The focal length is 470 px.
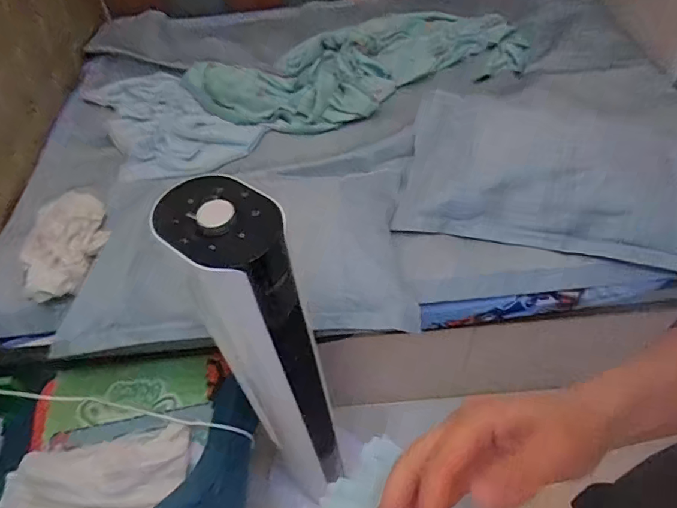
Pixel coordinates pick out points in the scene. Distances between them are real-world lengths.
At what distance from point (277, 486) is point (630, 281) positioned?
1000 mm

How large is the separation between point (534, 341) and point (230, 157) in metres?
1.061

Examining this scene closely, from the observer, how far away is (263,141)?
149.0 cm

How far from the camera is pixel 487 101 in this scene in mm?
1395

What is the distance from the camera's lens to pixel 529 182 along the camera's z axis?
43.39 inches

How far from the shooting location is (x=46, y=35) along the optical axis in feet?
5.319

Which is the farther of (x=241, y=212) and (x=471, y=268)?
(x=471, y=268)

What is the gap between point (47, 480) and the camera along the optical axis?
2.932ft

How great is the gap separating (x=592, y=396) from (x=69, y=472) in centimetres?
95.8

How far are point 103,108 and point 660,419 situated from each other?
5.838 feet

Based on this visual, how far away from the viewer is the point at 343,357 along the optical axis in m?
1.419

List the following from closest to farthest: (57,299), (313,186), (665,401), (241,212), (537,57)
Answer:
(665,401)
(241,212)
(57,299)
(313,186)
(537,57)

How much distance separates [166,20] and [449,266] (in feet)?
5.963

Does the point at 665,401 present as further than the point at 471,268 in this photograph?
No

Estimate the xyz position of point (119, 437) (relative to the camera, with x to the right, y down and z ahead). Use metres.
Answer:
(-0.454, 0.379, 0.984)

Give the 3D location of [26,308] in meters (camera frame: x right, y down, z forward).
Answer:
(-0.708, 0.123, 1.077)

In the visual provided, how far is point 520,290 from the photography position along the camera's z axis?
3.499 ft

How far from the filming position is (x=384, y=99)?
156.9 centimetres

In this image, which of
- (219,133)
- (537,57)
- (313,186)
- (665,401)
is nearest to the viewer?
(665,401)

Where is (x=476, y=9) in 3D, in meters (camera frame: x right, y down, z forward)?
(0.584, -1.033, 2.009)

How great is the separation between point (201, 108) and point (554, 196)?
112.6 centimetres

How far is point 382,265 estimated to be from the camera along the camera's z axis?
1.027m
